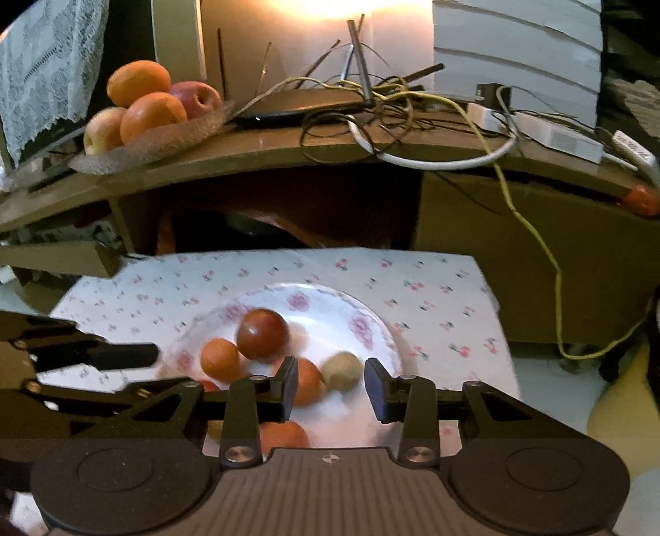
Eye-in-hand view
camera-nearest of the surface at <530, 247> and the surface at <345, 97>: The surface at <530, 247>.
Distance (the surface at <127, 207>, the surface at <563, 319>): 25.0 inches.
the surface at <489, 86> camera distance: 13.1 inches.
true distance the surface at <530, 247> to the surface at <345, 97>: 12.5 inches.
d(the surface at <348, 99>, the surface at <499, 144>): 8.3 inches.
